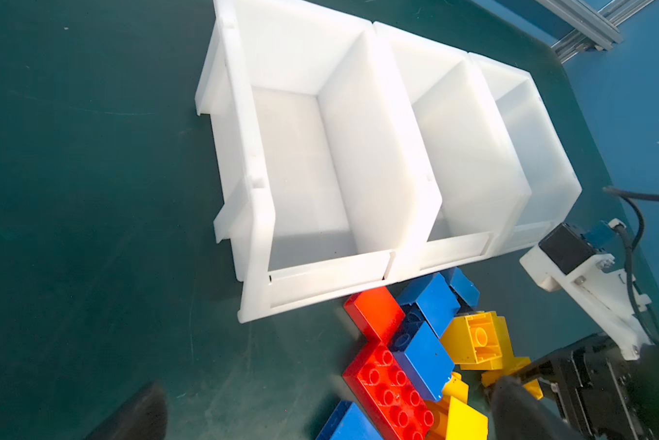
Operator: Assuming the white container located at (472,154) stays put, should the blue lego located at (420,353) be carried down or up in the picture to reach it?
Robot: up
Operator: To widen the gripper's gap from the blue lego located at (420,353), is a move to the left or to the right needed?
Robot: left
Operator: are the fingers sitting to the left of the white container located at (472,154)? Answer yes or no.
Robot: yes
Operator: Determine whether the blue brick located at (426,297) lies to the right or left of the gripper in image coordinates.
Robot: right
